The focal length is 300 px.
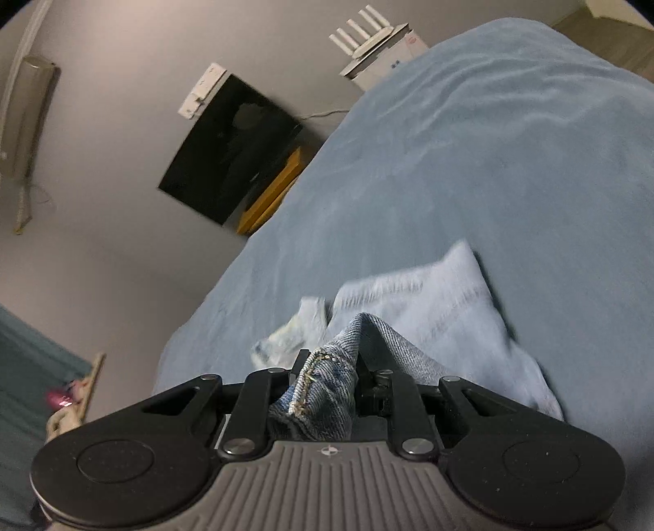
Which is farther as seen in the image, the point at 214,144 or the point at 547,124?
the point at 214,144

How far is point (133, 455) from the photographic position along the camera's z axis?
4.5 cm

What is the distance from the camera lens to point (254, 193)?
175.3cm

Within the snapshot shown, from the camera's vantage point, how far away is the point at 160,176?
1677 mm

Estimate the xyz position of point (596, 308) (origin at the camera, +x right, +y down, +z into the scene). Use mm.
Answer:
(206, 18, 175)

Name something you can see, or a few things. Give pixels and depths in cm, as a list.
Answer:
- bed [511, 155]: 29.1 cm

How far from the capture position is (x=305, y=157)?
5.018 feet

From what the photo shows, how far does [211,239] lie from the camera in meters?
2.031

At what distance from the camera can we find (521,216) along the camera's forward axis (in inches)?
10.40

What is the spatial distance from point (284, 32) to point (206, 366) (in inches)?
66.51

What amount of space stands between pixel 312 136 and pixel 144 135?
3.559 feet

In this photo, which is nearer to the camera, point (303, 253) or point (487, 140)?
point (487, 140)

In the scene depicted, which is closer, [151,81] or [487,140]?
[487,140]

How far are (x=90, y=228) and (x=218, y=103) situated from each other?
57.16 inches

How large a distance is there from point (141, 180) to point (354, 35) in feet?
5.285

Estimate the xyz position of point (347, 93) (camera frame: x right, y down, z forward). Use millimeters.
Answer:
(73, -1108, 1516)

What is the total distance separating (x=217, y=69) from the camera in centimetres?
133.8

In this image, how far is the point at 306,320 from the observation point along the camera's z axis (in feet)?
1.414
